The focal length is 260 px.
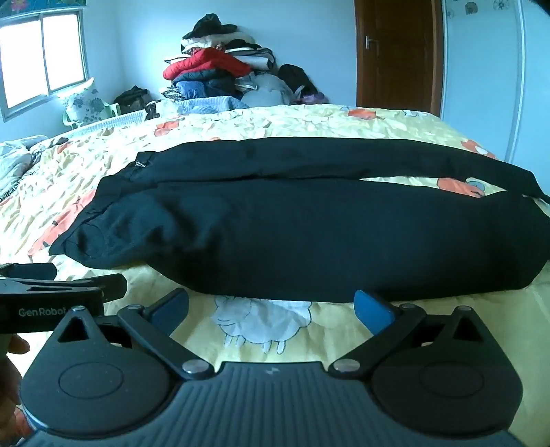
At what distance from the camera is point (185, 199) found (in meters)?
0.300

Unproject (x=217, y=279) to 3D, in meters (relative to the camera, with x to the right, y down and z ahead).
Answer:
(-0.047, 0.039, 0.204)

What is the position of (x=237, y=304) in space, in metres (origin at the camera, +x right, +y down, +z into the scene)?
(-0.028, 0.055, 0.187)

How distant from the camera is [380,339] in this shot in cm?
6.5

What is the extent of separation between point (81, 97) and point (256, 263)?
253.9 cm

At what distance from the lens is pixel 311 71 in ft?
6.855

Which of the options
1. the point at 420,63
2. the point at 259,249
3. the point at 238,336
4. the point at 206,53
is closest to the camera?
the point at 238,336

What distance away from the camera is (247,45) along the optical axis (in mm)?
1777

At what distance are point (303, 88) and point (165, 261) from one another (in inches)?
87.96

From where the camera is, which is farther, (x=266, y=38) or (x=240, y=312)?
(x=266, y=38)

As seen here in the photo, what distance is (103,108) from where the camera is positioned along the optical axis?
1.826 m

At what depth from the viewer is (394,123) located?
20.69 inches

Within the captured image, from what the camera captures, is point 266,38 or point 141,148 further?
point 266,38

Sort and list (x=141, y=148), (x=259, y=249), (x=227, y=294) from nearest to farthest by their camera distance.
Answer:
1. (x=227, y=294)
2. (x=259, y=249)
3. (x=141, y=148)

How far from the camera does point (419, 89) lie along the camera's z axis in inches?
76.30

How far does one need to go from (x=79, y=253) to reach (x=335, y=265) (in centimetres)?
27.8

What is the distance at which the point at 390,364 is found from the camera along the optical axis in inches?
2.03

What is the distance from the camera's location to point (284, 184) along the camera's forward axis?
12.34 inches

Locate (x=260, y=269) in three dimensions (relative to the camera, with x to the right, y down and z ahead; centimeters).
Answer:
(-1.2, 3.1, 21.1)

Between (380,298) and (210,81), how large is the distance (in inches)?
77.67

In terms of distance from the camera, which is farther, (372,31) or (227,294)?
(372,31)

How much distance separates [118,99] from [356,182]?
117.66 inches

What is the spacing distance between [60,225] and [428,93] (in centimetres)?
281.4
